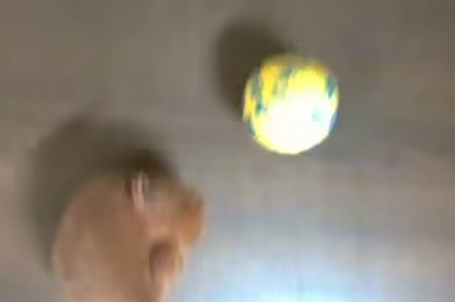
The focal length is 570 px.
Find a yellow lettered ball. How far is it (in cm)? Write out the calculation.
Pixel: (290, 101)
Endpoints: (290, 54), (290, 153)
Span in pixels = 153 − 54 = 99 px
Real span ≈ 7.0 cm
Distance = focal length × real span ÷ span in pixels = 570 × 7.0 ÷ 99 = 40.3 cm
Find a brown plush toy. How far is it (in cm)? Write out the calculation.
Pixel: (132, 223)
Endpoints: (59, 224), (180, 272)
Span in pixels = √((180 − 59)² + (272 − 224)²) = 130 px
Real span ≈ 8.5 cm
Distance = focal length × real span ÷ span in pixels = 570 × 8.5 ÷ 130 = 37.3 cm
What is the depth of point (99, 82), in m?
0.423
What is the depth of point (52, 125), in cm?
41.9
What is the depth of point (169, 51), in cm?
43.0
